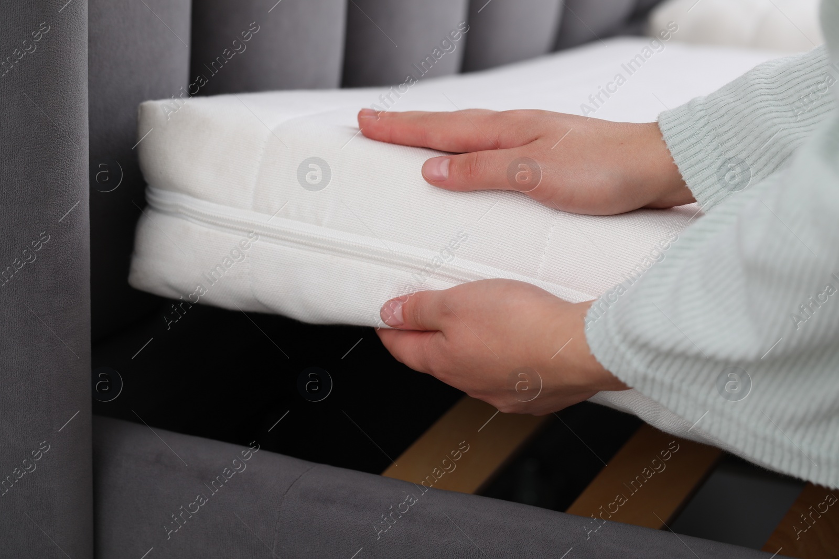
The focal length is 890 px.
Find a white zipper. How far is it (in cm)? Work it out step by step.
Pixel: (331, 240)
Endpoints: (146, 199), (589, 297)
Apparent size = sqrt((589 - 146)^2 + (297 - 199)^2) = 454 px
True size ≈ 24.0 cm
Depth = focal length * true size / apparent size = 890 * 24.0 / 454 = 47.0 cm
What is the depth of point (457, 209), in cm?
45.8
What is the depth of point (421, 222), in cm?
45.9
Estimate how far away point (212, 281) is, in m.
0.497
